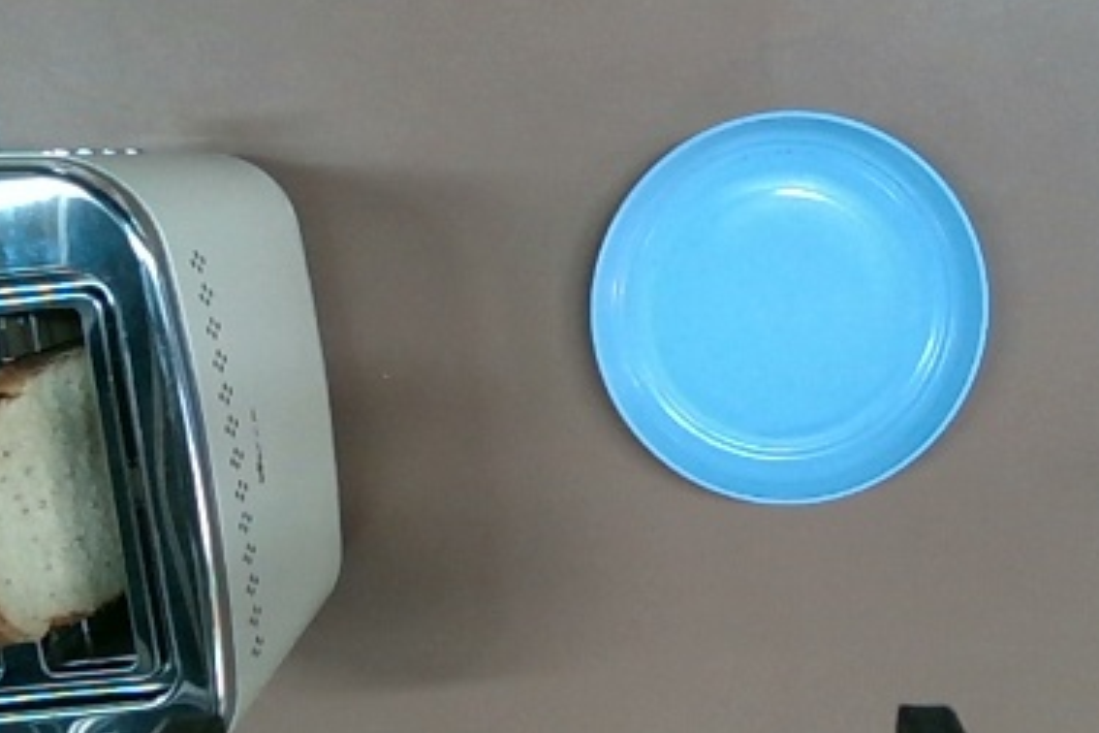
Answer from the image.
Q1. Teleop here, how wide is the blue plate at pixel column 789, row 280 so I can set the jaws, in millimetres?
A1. approx. 198 millimetres

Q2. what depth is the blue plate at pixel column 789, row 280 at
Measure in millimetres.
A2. approx. 574 millimetres

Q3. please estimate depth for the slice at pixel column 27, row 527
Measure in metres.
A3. approx. 0.398 metres

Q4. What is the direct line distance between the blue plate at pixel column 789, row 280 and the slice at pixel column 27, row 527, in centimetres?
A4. approx. 35.4 centimetres

